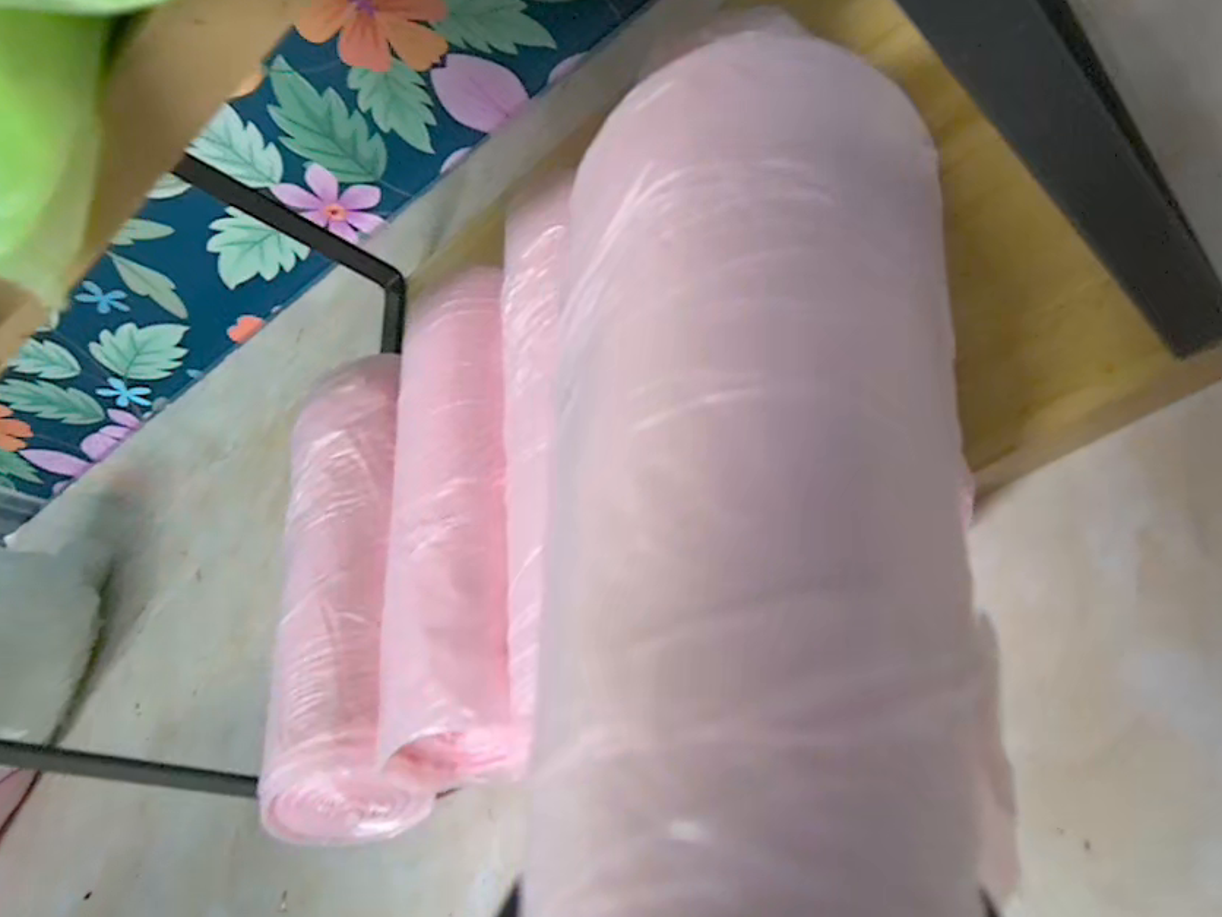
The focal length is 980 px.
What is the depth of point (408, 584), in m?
0.251
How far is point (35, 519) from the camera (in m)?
0.727
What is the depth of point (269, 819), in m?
0.262
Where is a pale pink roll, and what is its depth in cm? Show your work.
Location: (328, 800)
Endpoints: (313, 391), (348, 843)
Size in the image = √((348 - 313)² + (843 - 391)²) = 453 px
Real size ≈ 13.2 cm
Depth = focal length × real size / size in the image = 980 × 13.2 / 453 = 28.6 cm
